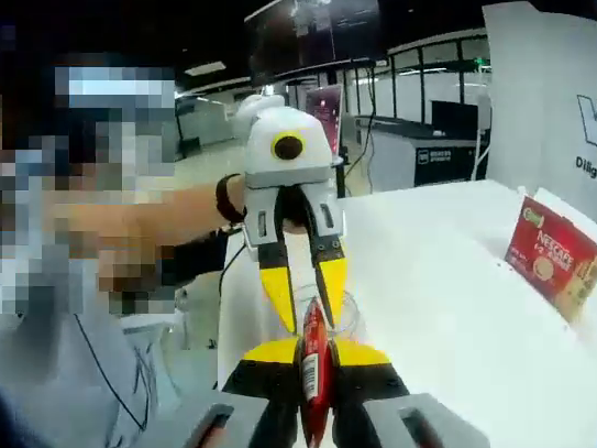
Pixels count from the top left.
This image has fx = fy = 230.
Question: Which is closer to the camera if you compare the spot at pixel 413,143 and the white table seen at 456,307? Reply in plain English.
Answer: The white table seen at 456,307, I think.

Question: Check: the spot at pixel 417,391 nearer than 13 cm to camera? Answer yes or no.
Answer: No

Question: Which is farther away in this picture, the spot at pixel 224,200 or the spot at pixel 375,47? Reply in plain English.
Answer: The spot at pixel 375,47 is deeper.

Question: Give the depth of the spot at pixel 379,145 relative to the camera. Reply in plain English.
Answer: Roughly 255.7 cm.

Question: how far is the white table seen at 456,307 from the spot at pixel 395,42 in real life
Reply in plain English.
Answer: Somewhere around 502.4 cm.

